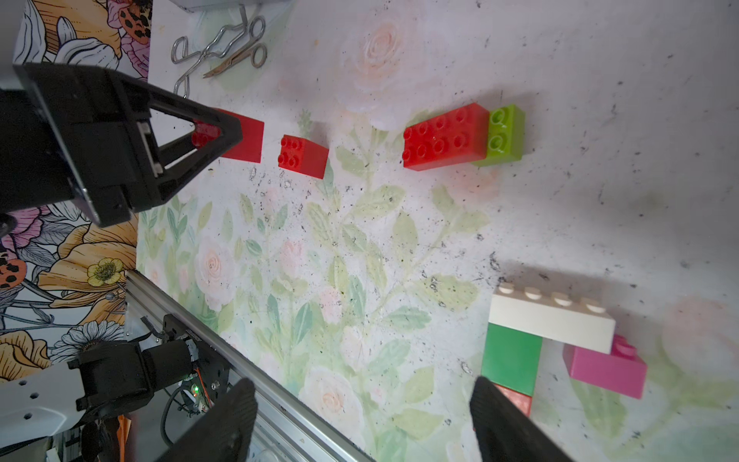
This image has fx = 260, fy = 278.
Taking rightward in the camera view as positive, is the sideways position of the pink brick located at [617, 371] minus that of the gripper positive or negative?
A. negative B. positive
B
Are both of these false from the camera's view: 'the pink brick located at [617, 371] is right of the gripper' and 'the gripper is left of the pink brick located at [617, 371]'?
A. no B. yes
A
